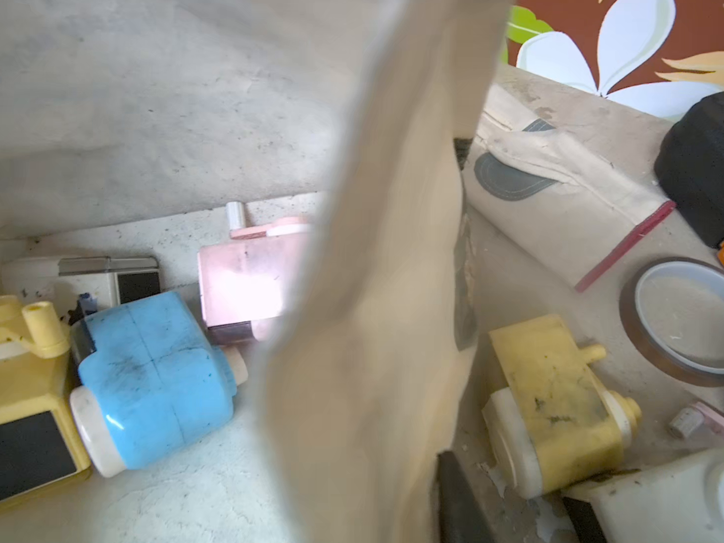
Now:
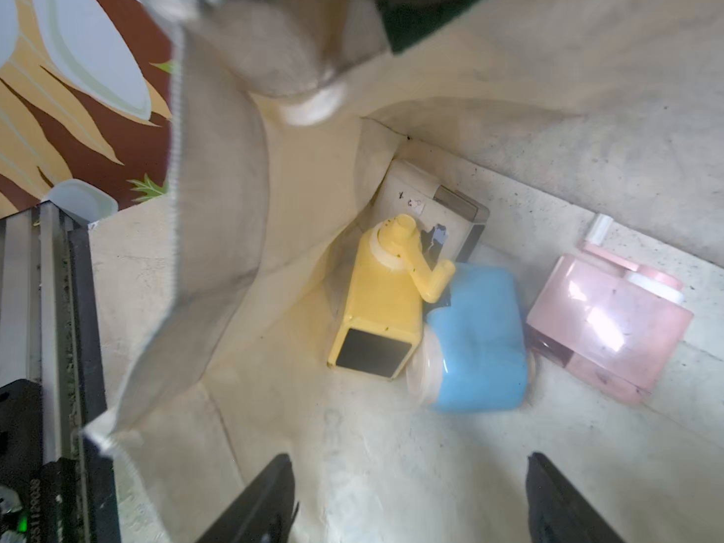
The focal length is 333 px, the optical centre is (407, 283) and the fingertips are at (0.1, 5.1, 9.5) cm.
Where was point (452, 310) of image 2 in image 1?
[100, 352]
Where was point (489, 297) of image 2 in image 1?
[149, 322]
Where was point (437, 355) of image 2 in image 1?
[89, 404]
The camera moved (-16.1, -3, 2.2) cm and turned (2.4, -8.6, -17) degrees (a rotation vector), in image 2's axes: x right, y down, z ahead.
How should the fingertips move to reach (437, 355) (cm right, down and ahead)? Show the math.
Match in image 1: (89, 404)
Lens distortion: small
Without the rotation = (89, 404) rotated by (-2.4, 8.6, 17) degrees = (151, 323)
Disparity in x = 151 − 437 = -286 px
Pixels from centre = 151 − 407 = -256 px
Depth = (focal length × move right − pixels from centre × move ahead) ÷ disparity = (333 × (-16.1) − (-256) × 2.2) ÷ (-286) = (-5361.3 − (-563.2)) ÷ (-286) = -4798.1 ÷ (-286) = 16.8 cm
Right of the camera ≈ 1.5 cm
Down from the camera ≈ 3.4 cm
Offset = (right, down, depth) − fingertips = (1.5, 3.4, 16.8) − (0.1, 5.1, 9.5) = (1.4, -1.7, 7.3) cm
Between the fingers? no
